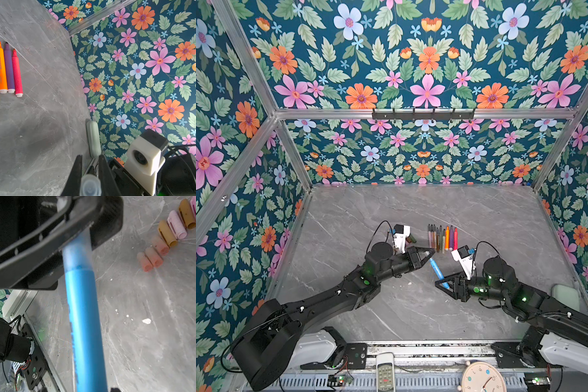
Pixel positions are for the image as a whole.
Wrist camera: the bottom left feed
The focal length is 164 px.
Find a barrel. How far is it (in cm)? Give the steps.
Location: (85, 325)
Opposite edges: (72, 344), (102, 341)
Size in the image = √((102 - 72)² + (344 - 341)²) = 30 px
True size ≈ 1.4 cm
Depth = focal length · true size / size in the image = 164 · 1.4 / 30 = 7.7 cm
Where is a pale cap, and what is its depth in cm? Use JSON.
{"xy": [77, 249], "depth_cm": 7.8}
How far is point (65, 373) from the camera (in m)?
0.345
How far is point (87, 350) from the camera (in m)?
0.073
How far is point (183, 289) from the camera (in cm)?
24.0
